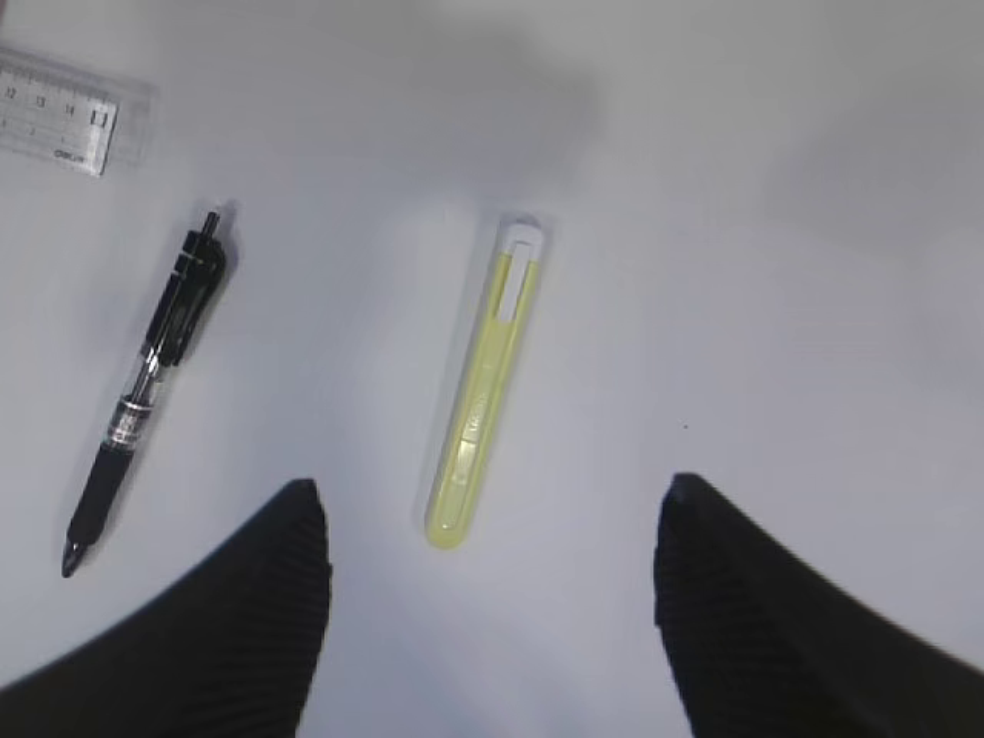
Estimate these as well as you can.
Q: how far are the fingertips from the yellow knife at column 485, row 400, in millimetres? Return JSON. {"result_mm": 163}
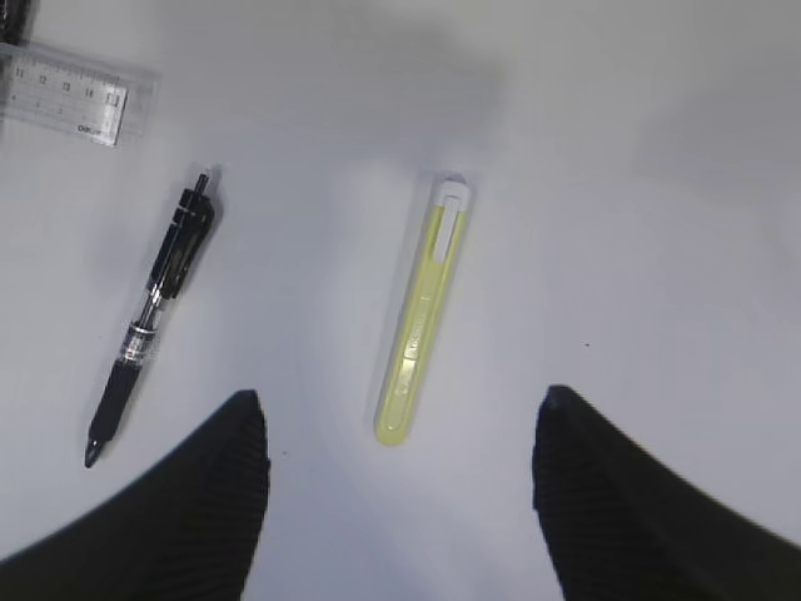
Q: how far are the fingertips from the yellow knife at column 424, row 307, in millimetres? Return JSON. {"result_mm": 161}
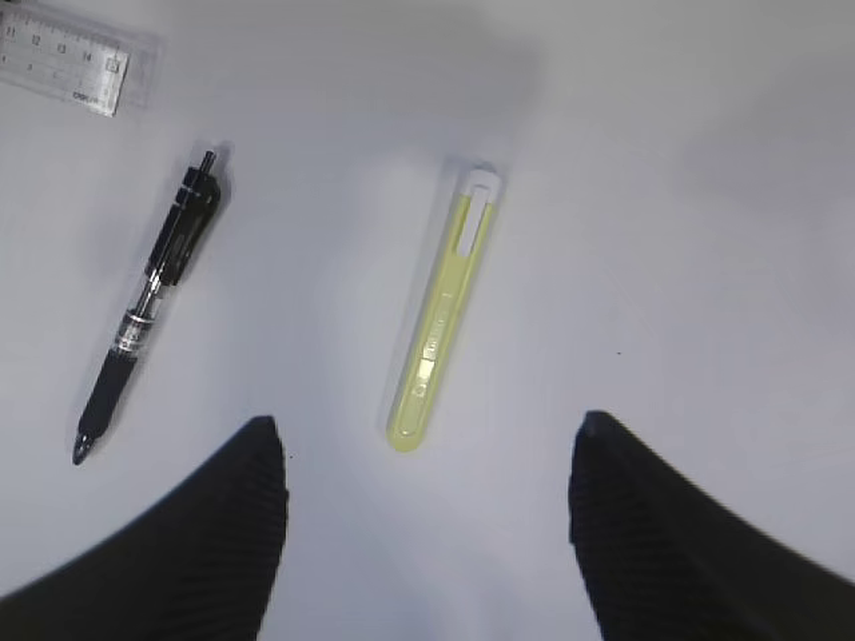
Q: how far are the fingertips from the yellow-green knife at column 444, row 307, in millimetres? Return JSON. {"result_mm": 160}
